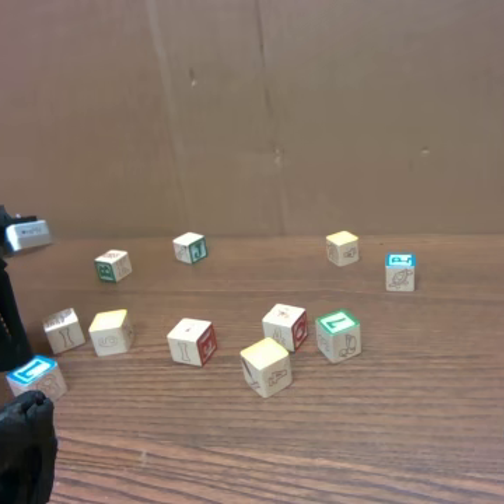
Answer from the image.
Query: If your gaze crosses the photo side to side and lands on the blue-faced cube at (399, 261) earlier than the wooden cube at (265, 356), which edge is it heading toward, right or left?
Options: left | right
Result: left
Query: After rotating the image 180 degrees, is the blue-faced cube at (399, 261) on the right or left of the wooden cube at (265, 356)?
Options: right | left
Result: left
Query: If the picture loses rows of pixels from its bottom, does the wooden cube at (265, 356) outlast the blue-faced cube at (399, 261)?
Options: yes | no
Result: no
